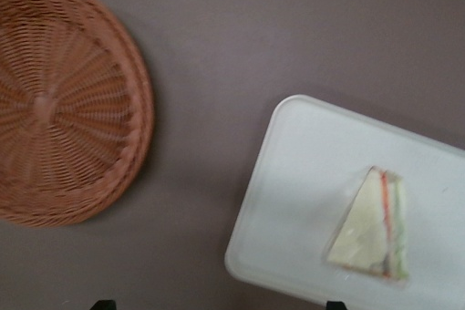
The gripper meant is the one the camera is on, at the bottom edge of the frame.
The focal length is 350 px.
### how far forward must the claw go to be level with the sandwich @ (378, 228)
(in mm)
318

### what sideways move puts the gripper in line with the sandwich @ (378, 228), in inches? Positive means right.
7.5

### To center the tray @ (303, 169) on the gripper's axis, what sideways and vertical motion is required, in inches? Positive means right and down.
(3.3, -1.2)

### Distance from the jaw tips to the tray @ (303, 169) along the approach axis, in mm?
319

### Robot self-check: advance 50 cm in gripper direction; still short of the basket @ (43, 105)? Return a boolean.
False

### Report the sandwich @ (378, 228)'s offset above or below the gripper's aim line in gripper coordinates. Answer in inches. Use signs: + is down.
2.0

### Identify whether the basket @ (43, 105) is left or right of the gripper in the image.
left

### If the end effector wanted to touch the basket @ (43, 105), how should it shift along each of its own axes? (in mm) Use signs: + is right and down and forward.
(-254, -114, 315)

